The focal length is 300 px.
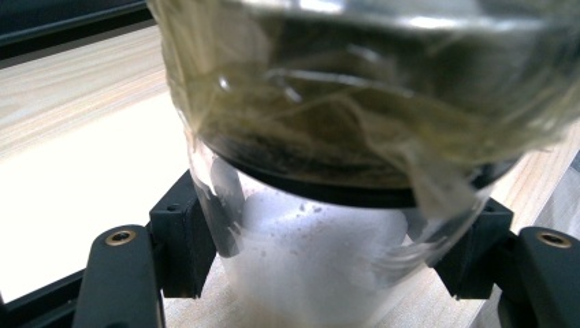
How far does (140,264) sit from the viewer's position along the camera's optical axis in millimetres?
60

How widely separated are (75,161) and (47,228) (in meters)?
0.05

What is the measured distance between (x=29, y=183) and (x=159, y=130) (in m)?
0.08

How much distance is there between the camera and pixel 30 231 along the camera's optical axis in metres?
0.15

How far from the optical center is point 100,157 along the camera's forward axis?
0.19 metres

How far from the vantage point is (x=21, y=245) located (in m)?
0.15

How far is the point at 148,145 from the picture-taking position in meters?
0.20

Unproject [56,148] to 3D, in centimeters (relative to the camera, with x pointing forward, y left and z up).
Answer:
(19.4, 15.4, 1.1)

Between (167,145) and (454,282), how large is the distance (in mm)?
182

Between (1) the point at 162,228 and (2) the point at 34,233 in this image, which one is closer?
(1) the point at 162,228

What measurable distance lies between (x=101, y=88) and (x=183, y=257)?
0.23 meters

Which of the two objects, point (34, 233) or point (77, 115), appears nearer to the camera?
point (34, 233)

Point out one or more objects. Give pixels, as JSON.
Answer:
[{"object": "clear glass jar", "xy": [322, 261]}]

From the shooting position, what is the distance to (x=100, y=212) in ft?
0.53

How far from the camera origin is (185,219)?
0.238 feet

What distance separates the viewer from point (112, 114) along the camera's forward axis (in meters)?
0.22

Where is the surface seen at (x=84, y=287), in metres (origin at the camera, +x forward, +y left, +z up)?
(0.054, 0.038, -0.023)

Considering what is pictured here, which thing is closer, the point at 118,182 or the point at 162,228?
the point at 162,228
